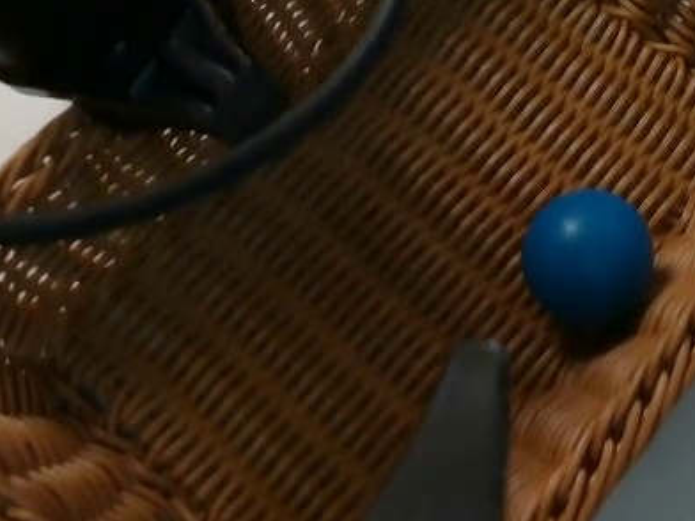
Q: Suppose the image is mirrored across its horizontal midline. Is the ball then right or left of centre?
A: right
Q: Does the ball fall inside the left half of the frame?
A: no
